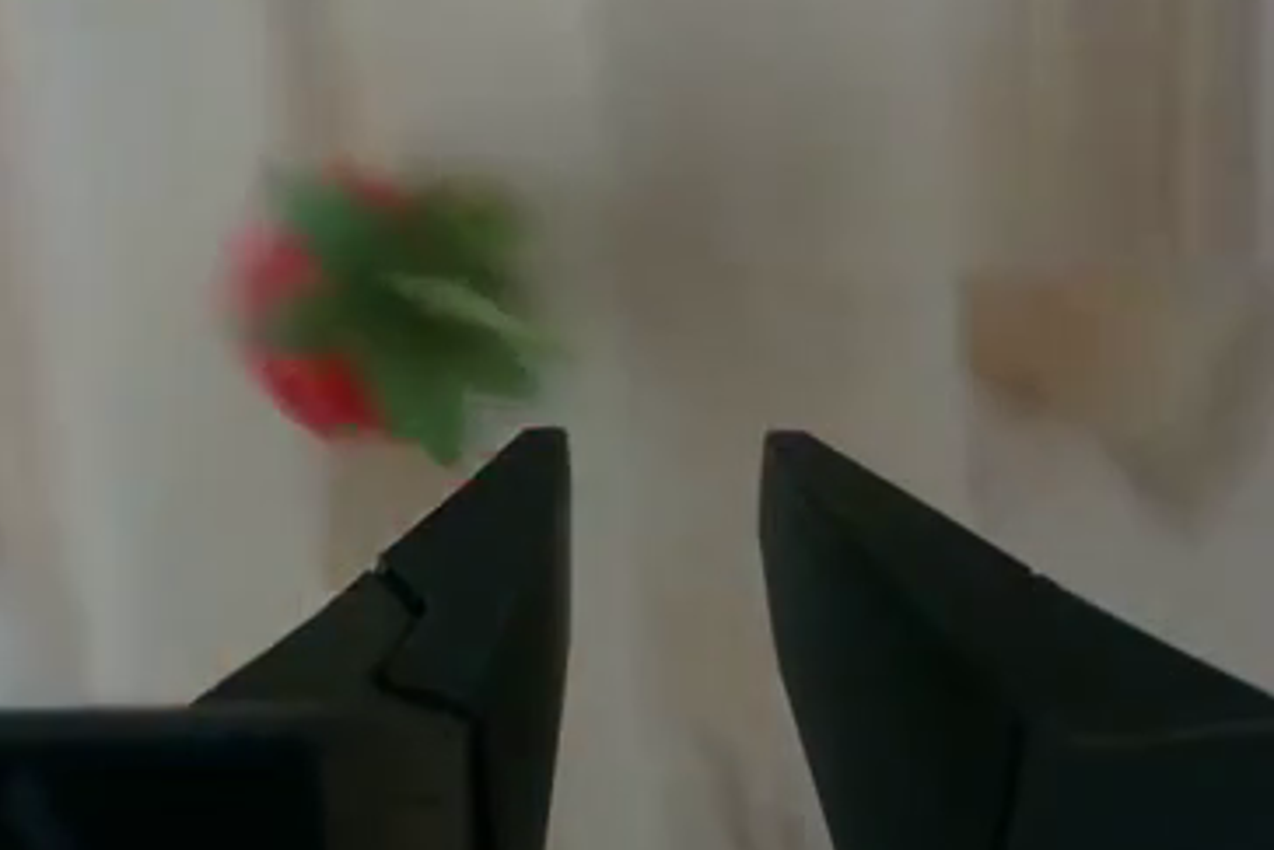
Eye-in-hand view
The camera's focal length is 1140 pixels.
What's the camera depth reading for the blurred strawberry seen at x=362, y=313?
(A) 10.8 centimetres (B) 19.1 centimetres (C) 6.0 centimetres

B

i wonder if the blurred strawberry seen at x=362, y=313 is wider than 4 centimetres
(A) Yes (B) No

A

